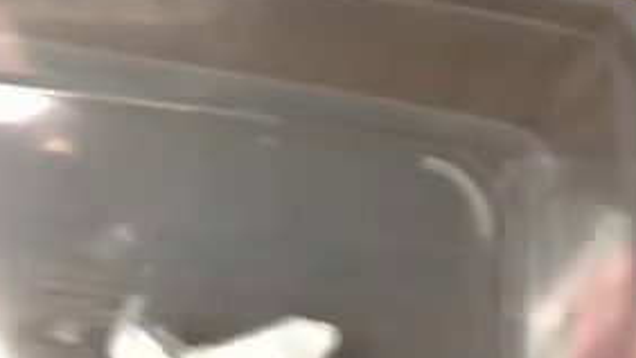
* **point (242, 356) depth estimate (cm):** 24.8
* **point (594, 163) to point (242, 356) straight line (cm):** 13.0
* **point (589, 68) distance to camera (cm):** 20.7
